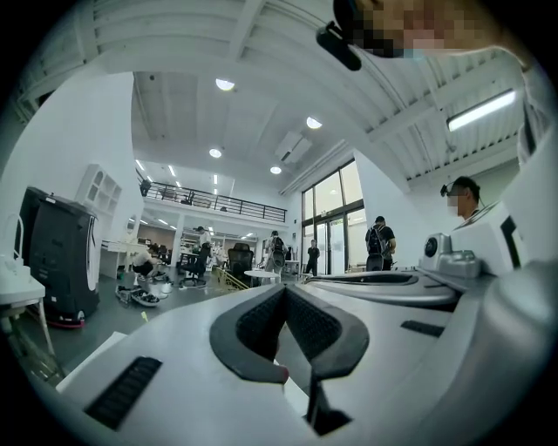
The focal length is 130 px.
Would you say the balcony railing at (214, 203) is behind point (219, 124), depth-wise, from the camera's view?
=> yes
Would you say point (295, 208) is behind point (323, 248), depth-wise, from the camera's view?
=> yes
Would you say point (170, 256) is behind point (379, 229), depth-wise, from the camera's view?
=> yes
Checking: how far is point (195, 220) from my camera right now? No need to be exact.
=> Maybe 5.1 m.
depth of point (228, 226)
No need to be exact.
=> 5.7 m.
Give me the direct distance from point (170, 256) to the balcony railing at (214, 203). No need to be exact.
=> roughly 3.0 m
